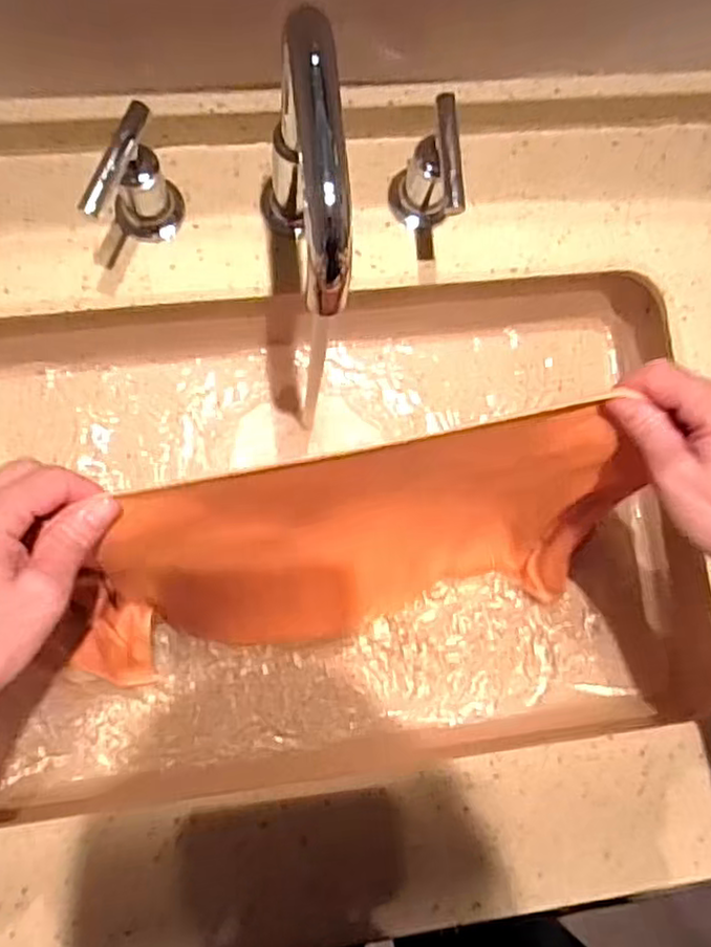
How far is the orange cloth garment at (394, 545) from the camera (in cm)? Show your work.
Edges: (96, 596), (642, 487)
Physical size: about 41.3 cm
Apparent size = sqrt((642 - 96)^2 + (596 - 487)^2) = 557 px
Focal length: about 710 px
Distance = focal length * physical size / apparent size = 710 * 41.3 / 557 = 52.6 cm
